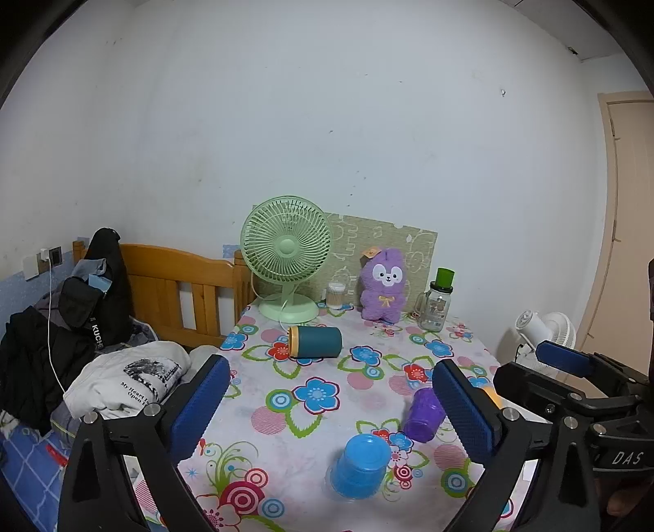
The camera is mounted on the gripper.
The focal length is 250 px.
Question: How far is the teal cup seen at column 314, row 341 from where the picture was taken? Answer in cm.
Answer: 50.9 centimetres

Question: Judge whether the fan seen at column 285, row 249 lies more than 28 centimetres away from the camera. True or false?
Answer: True

Question: What distance separates the blue cup seen at column 360, row 467 from the camera? Answer in cm.
Answer: 21.2 centimetres

Question: What's the distance to the purple cup seen at column 425, row 415 from the camera position? Answer in cm.
Answer: 32.1 centimetres

Question: Is the spot at column 318, row 373 nearer the camera than the spot at column 268, row 496, or is it the reverse?
Answer: The spot at column 268, row 496

Question: For my depth test, please say which of the spot at column 342, row 145 and the spot at column 159, row 339 is the farther object.
Answer: The spot at column 159, row 339

